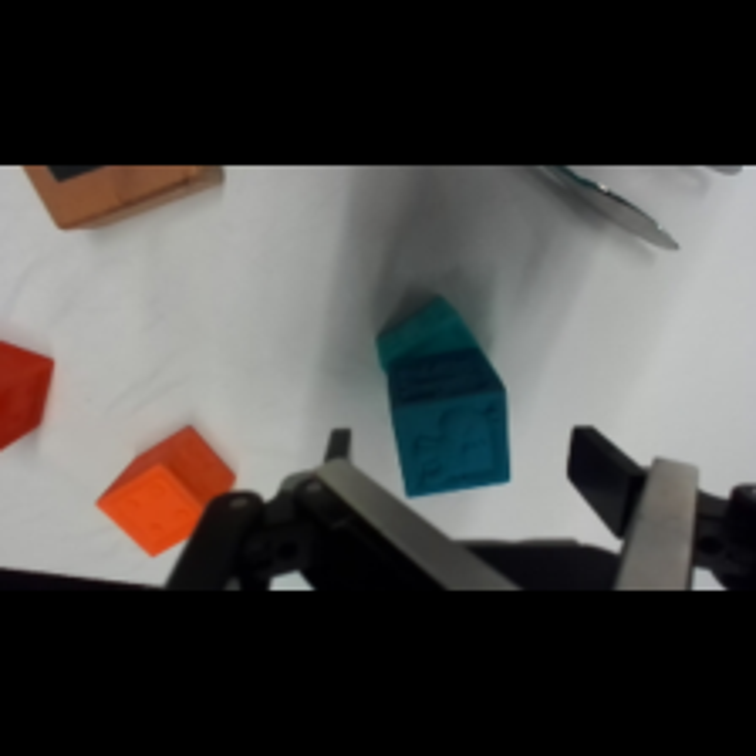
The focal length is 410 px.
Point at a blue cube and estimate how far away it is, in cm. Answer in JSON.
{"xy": [443, 413], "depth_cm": 19.2}
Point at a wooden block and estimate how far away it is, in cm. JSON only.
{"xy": [123, 190], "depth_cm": 21.5}
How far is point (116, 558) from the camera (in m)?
0.338
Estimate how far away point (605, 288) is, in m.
0.281
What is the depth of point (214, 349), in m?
0.282
